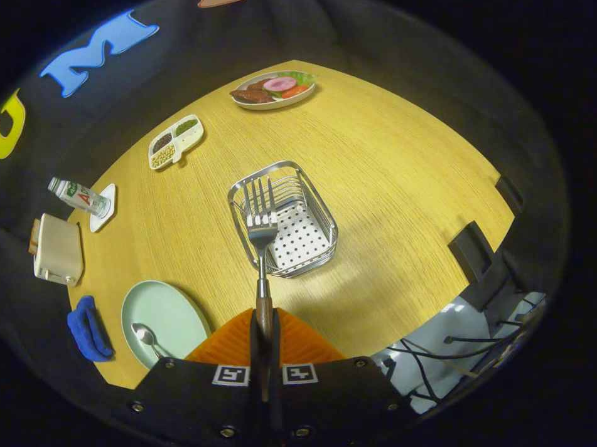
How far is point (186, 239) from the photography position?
0.953 feet

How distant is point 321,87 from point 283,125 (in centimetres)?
20.8

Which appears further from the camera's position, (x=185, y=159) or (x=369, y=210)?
(x=185, y=159)

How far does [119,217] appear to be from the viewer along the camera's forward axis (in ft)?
1.125

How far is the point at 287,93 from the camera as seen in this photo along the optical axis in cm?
39.3

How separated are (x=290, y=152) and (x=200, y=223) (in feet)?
0.670

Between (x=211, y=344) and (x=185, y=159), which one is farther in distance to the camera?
(x=185, y=159)

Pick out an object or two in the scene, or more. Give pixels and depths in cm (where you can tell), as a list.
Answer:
- pale green plate (171,311): 23.3 cm
- fork (262,232): 15.4 cm
- spoon (146,336): 20.9 cm
- yellow wooden table (374,186): 27.3 cm
- wire cutlery holder (299,239)

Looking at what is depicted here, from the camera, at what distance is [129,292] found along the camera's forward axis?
0.750 feet

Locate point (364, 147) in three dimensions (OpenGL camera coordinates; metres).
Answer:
(0.114, 0.144, -0.304)

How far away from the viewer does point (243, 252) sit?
0.268 metres

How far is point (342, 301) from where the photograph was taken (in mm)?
220

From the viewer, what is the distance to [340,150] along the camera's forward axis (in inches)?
12.19

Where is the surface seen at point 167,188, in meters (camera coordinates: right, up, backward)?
(-0.264, 0.086, -0.346)

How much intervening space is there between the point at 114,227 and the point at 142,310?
262 millimetres

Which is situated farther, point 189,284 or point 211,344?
point 189,284

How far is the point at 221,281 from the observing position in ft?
0.834

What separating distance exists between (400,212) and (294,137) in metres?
0.234
